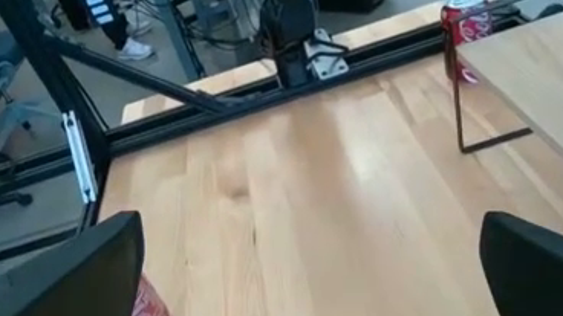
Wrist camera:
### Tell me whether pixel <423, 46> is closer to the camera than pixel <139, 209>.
No.

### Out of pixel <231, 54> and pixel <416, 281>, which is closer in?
Pixel <416, 281>.

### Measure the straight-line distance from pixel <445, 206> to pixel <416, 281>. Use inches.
4.2 in.

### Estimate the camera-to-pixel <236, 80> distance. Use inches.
37.3 in.

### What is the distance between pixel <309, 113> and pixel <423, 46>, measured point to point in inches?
8.8 in.

